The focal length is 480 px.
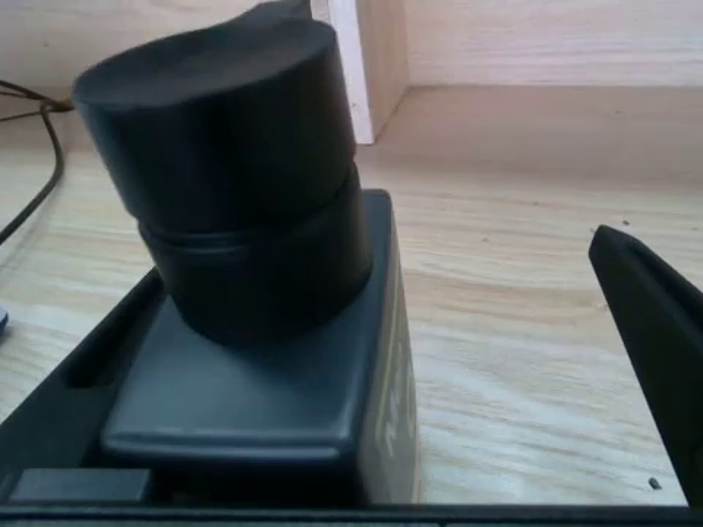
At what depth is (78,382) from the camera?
0.079m

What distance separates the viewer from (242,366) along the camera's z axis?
0.210 feet

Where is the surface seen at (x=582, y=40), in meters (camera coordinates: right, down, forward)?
(0.150, -0.145, 0.302)

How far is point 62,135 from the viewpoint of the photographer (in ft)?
1.365

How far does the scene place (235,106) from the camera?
0.046 meters

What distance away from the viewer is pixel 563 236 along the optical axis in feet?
0.699

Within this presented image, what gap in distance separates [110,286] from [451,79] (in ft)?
0.886

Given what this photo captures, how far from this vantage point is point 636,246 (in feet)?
0.334

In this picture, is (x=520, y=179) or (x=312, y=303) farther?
(x=520, y=179)

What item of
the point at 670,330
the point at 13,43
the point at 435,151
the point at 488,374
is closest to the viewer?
the point at 670,330

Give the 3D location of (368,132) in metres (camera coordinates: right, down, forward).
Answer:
(0.011, -0.085, 0.310)

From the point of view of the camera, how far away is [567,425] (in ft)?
0.485

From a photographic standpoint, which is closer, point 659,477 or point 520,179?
point 659,477

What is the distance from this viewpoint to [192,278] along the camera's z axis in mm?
61

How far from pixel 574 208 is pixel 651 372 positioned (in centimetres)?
15.0

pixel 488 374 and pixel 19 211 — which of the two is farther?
pixel 19 211

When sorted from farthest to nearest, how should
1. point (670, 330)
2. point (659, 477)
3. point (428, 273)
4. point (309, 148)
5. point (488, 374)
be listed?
point (428, 273) → point (488, 374) → point (659, 477) → point (670, 330) → point (309, 148)

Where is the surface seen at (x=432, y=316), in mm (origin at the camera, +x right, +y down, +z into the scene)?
(32, 21, 191)

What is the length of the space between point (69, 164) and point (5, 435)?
35.6cm

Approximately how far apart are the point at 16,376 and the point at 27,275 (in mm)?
79

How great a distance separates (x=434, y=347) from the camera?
180 mm

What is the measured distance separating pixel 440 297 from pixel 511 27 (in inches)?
8.66

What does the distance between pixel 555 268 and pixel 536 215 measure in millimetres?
37
